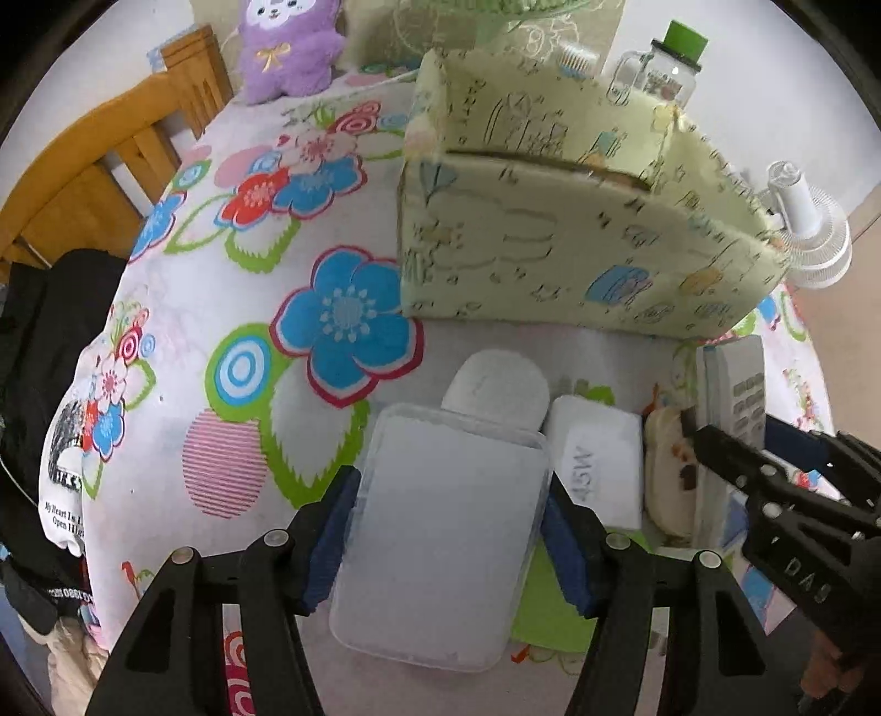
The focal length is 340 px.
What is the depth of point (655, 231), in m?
0.097
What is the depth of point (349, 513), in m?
0.093
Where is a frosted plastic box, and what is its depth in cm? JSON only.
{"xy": [440, 551], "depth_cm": 9.0}
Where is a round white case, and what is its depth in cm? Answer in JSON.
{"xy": [495, 385], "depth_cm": 15.1}
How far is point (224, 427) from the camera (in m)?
0.150
